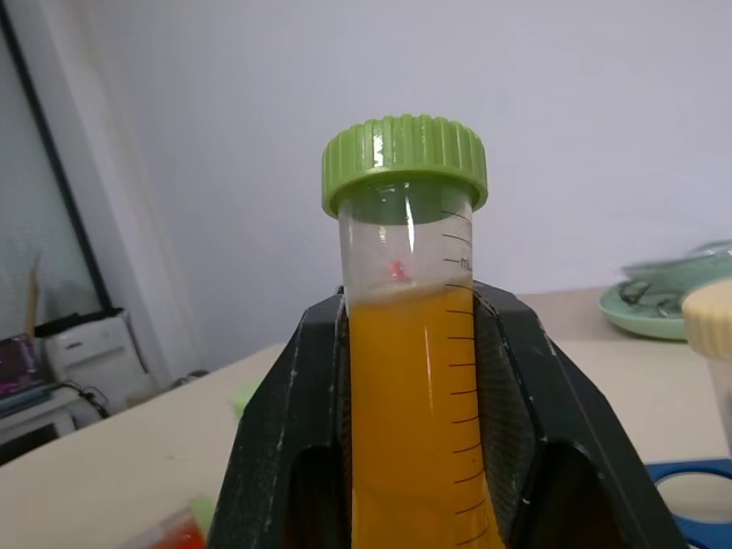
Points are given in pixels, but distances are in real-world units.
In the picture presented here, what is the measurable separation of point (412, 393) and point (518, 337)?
20 millimetres

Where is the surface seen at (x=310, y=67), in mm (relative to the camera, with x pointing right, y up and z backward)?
(-99, 367, -801)

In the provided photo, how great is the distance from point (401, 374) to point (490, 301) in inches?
0.85

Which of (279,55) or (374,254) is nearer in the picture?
(374,254)

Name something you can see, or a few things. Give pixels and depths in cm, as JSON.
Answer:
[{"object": "green cap", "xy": [405, 160], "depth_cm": 7.6}]

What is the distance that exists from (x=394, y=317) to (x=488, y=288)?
0.024 m

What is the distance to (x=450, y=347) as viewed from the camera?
3.10 inches

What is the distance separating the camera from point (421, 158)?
0.077 metres

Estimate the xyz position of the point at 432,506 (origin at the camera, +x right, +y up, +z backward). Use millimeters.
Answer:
(11, -40, -77)

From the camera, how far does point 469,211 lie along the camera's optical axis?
8.6 centimetres

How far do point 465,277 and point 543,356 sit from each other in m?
0.021

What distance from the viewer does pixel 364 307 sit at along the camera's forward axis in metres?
0.081

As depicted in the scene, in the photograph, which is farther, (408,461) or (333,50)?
(333,50)

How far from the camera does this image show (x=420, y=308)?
0.253 feet

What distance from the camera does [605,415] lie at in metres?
0.061

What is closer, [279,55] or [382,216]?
[382,216]

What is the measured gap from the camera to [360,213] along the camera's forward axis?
0.267 feet

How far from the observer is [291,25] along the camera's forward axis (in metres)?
0.800
